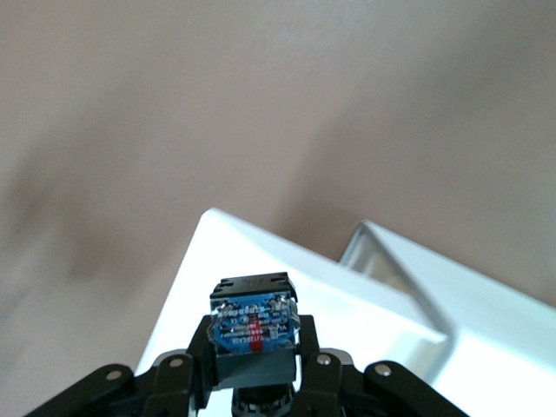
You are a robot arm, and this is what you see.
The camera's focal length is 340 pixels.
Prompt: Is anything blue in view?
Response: Yes, a small boxy part.

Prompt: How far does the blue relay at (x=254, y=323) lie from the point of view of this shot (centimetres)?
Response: approximately 14.1 cm

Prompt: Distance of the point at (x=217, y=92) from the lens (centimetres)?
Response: approximately 45.0 cm

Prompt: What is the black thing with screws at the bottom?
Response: It is the gripper that the camera is mounted with.

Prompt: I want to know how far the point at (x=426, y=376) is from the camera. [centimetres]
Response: approximately 25.7 cm

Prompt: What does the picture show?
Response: A black gripper with a small clear-cased blue electronic part between its jaws, above a bright white object with a raised edge on a beige surface.

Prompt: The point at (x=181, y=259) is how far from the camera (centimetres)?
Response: approximately 51.3 cm

